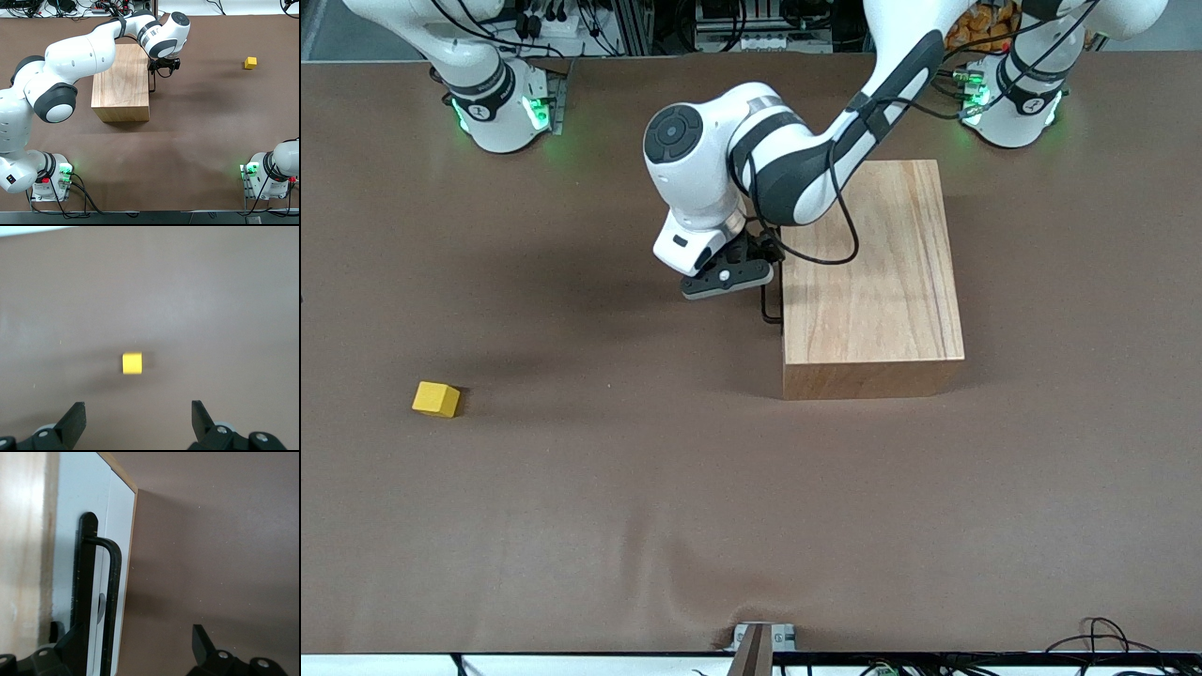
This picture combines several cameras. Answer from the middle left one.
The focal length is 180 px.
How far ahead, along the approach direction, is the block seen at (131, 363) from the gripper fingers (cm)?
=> approx. 32 centimetres
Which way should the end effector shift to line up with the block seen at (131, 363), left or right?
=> left
